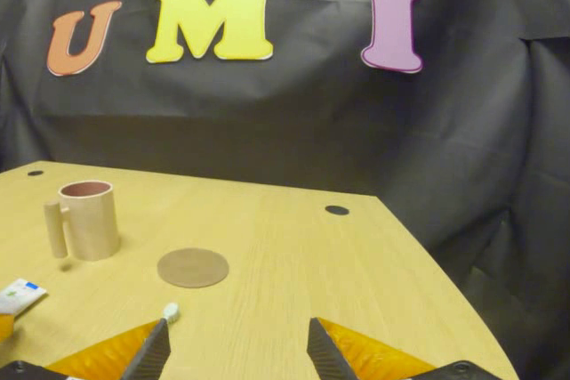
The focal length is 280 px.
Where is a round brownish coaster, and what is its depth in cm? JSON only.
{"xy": [191, 267], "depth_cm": 35.2}
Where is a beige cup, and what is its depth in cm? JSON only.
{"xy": [81, 214], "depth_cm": 31.4}
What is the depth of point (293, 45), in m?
0.62
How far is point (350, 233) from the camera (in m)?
0.49
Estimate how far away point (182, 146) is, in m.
0.77
